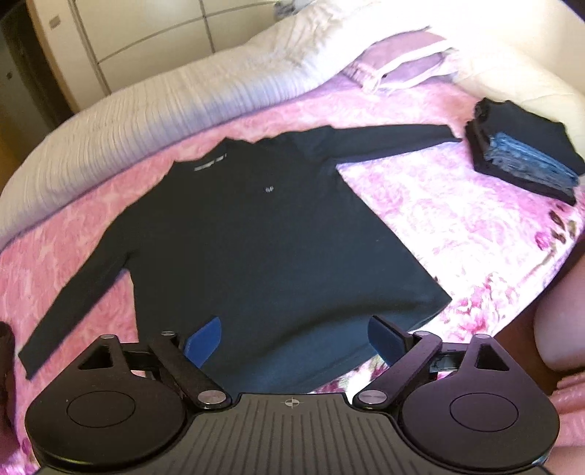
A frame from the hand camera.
Does the camera see the black long-sleeved shirt located at 263,234 at a greater distance than the lilac pillow located at 402,61? Reply YES or NO. NO
Does the camera see the point at 97,117 at a greater distance than the point at 185,256? Reply YES or NO. YES
Does the camera see the point at 113,156 at a greater distance than the pink flowered bedspread located at 456,219? Reply YES or NO. YES
Does the camera see the point at 316,270 at a greater distance than the point at 136,236? Reply YES or NO. NO
Does the camera see the point at 264,132 at a greater distance than the point at 396,211? Reply YES or NO. YES
